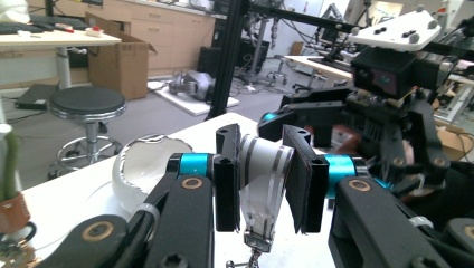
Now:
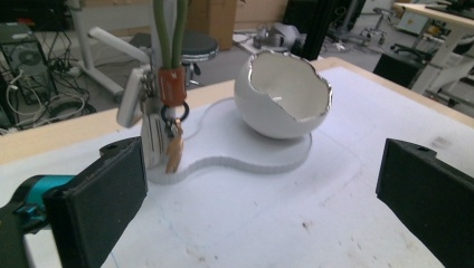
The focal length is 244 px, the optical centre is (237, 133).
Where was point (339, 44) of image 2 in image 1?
[250, 86]
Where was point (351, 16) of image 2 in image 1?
[257, 61]
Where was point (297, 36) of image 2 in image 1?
[210, 82]
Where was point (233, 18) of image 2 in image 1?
[145, 67]
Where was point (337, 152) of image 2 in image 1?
hidden
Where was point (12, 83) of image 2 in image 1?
out of view
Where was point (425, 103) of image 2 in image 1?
hidden
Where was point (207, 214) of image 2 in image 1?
out of view
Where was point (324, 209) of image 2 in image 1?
out of view
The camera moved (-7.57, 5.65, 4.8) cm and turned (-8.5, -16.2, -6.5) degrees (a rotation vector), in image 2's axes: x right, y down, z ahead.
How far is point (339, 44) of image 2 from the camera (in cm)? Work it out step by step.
Same point in image 1: (250, 86)
Lens distortion: small
Corrected for the turn = (250, 86) rotated by (8.5, 16.2, 6.5) degrees = (333, 49)
Disparity in x = 333 − 339 = -6 px, too small to triangulate
Estimated depth ≈ 316.0 cm
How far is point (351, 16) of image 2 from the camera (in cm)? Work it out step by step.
Same point in image 1: (257, 61)
Lens distortion: small
Corrected for the turn = (257, 61) rotated by (8.5, 16.2, 6.5) degrees = (345, 20)
Disparity in x = 345 − 351 = -6 px, too small to triangulate
Estimated depth ≈ 338.2 cm
